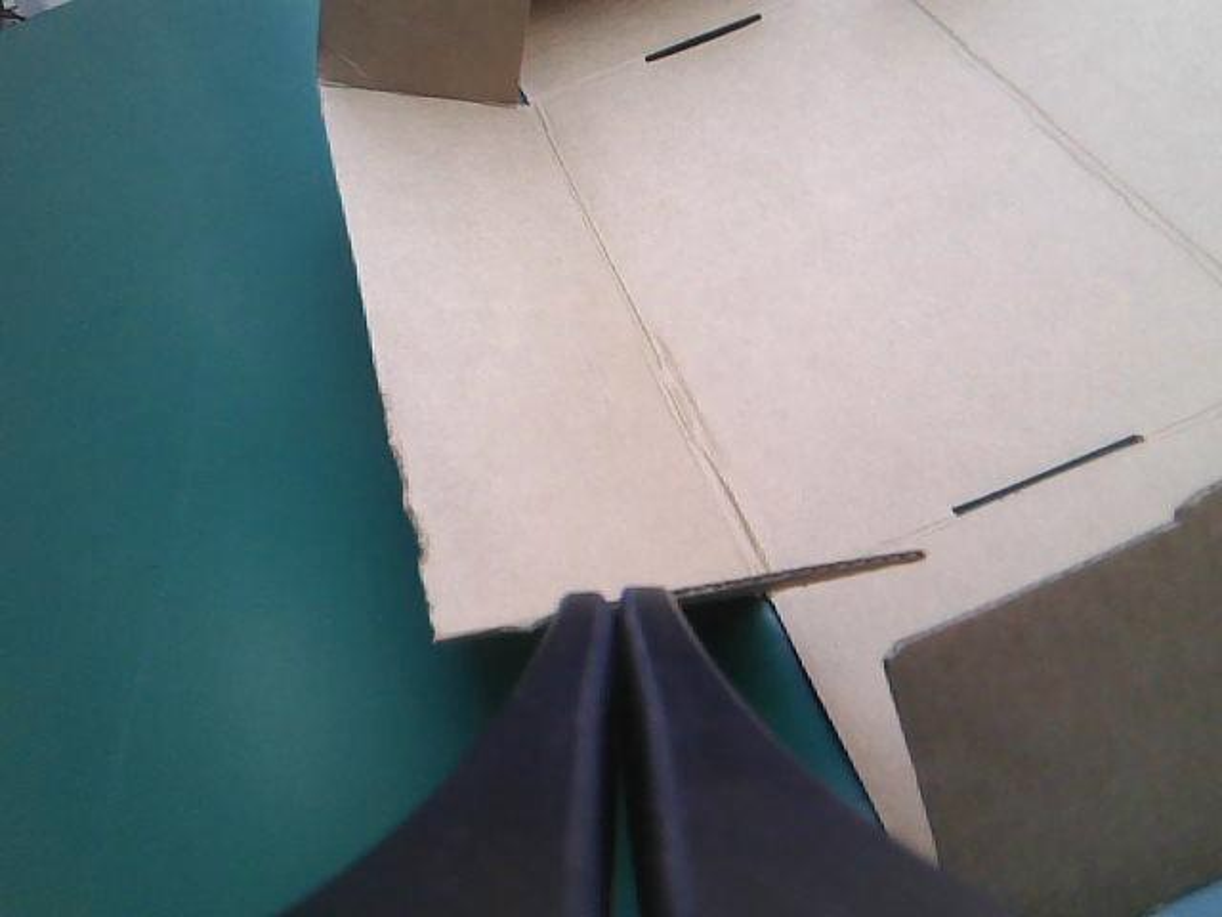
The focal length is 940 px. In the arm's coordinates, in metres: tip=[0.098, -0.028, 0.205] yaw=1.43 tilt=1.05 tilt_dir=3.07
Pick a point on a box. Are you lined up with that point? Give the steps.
Box: pixel (764, 287)
Where the gripper would land if lowered straight down: (691, 905)
Gap right in the image ≈ 0.045 m
Gap up in the image ≈ 0.203 m
Image right, in the arm's axes = (cos(yaw), sin(yaw)) = (cos(1.43), sin(1.43)) = (0.140, 0.990)
Image up, in the arm's axes = (-sin(yaw), cos(yaw)) = (-0.990, 0.140)
Move = gap right · image right + gap up · image up = 0.045 · (0.140, 0.990) + 0.203 · (-0.990, 0.140) = (-0.195, 0.073) m
New position = tip + move = (0.098, -0.028) + (-0.195, 0.073) = (-0.097, 0.045) m
Length of the move = √((-0.195)² + 0.073²) = 0.208 m
Lined up (within 0.02 m)? 0.208 ≥ 0.02, so no
